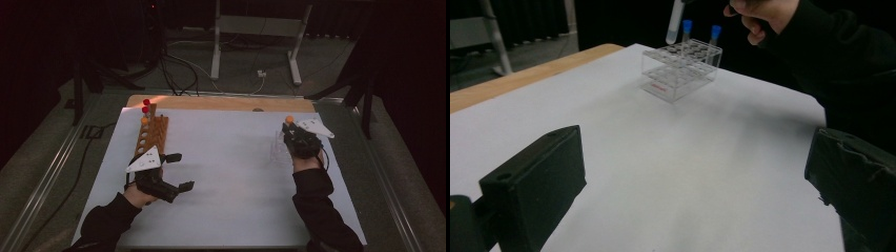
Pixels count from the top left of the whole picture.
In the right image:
distance from camera to the point at (612, 31)? No need to be exact.
Answer:
~137 cm
Depth comparison between the point at (506, 77) and the point at (464, 164): which is farther?
Answer:
the point at (506, 77)
What's the z-distance of the held tube at (675, 24) from the camera? No need to be exact.
Answer:
~35 cm
What distance separates the point at (836, 176) from the point at (464, 164)? No need to be exact.
Answer:
~34 cm
Is the point at (656, 196) farther from the camera than the point at (468, 126)?
Answer:
no
Which of the point at (836, 176) and the point at (683, 237) is at the greater distance from the camera?
Answer:
the point at (683, 237)
